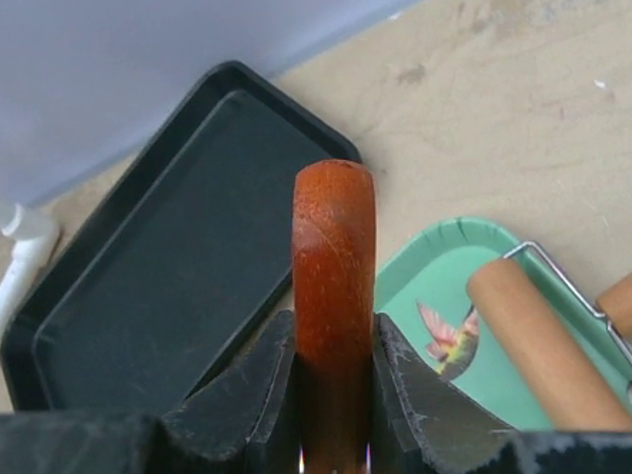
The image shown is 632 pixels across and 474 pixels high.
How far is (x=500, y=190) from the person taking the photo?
363 millimetres

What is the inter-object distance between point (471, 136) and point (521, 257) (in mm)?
103

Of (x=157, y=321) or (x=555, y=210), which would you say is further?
(x=157, y=321)

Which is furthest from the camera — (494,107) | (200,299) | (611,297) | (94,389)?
(94,389)

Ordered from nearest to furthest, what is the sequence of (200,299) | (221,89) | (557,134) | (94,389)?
(557,134) → (200,299) → (94,389) → (221,89)

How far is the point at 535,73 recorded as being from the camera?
0.381m

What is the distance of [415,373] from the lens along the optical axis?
102mm

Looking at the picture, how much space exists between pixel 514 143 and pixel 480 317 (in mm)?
111

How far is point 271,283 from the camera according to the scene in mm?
442

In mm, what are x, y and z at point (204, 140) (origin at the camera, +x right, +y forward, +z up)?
(-99, 562, 87)

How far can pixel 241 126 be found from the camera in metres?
0.537

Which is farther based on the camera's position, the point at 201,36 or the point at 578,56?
the point at 201,36

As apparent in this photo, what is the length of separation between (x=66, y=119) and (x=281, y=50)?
238mm

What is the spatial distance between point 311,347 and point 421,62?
370 mm

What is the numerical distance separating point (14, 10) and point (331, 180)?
510 millimetres

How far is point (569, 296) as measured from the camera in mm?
298

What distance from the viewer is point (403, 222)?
0.396m

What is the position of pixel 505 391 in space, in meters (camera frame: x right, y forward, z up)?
(0.097, 0.312, -0.079)

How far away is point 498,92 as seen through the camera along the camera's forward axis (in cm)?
39.3

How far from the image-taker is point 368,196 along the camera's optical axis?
10.8cm

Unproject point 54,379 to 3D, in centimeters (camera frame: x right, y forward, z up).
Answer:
(-22.7, 55.3, -12.4)

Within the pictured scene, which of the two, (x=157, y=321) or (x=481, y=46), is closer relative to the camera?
(x=481, y=46)

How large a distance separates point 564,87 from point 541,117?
0.023 metres
